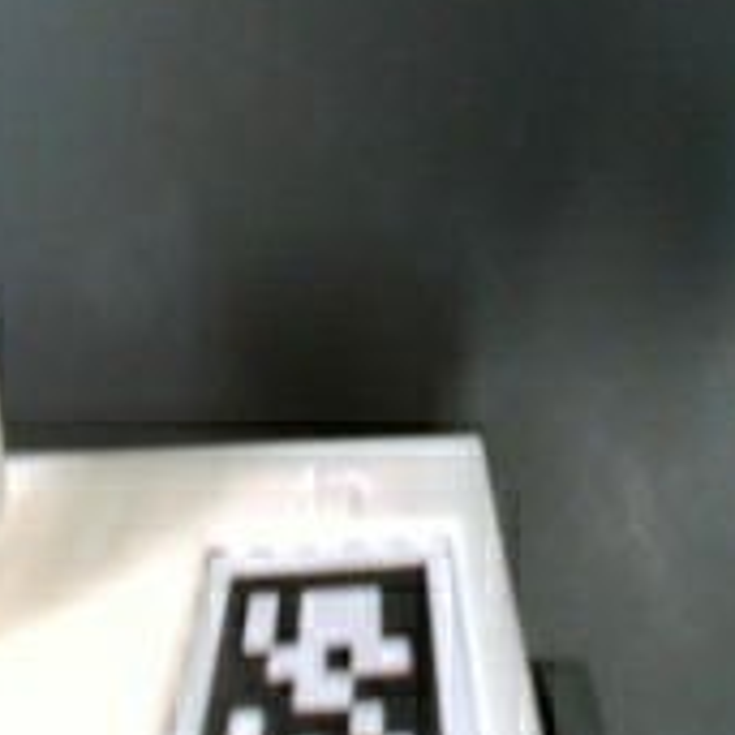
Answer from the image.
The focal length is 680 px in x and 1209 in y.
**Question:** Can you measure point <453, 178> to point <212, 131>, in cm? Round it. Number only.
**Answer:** 3

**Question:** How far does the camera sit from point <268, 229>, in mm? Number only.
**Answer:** 95

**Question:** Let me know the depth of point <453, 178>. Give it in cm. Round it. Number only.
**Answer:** 9

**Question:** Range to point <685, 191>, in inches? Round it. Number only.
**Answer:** 4

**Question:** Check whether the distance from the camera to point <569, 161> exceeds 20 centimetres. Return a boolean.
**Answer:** False

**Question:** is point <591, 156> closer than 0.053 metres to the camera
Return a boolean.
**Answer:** False

